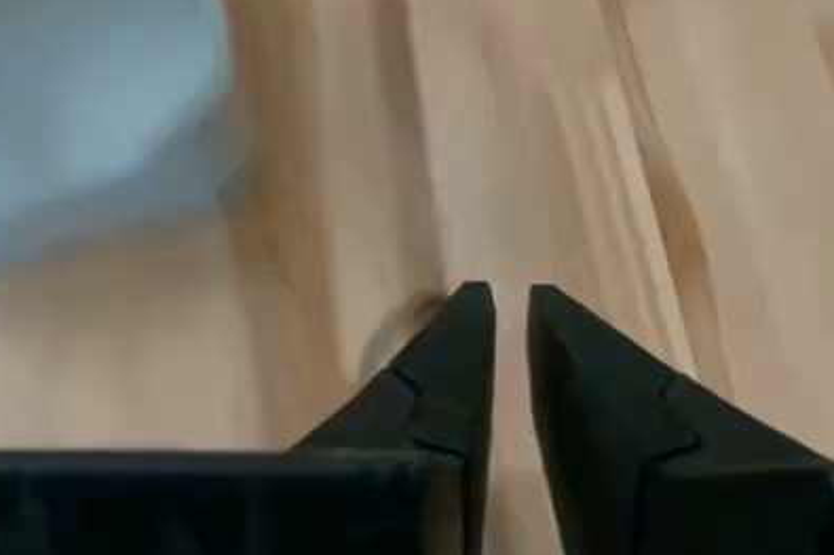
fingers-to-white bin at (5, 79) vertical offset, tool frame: up 8 mm
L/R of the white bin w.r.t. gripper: left
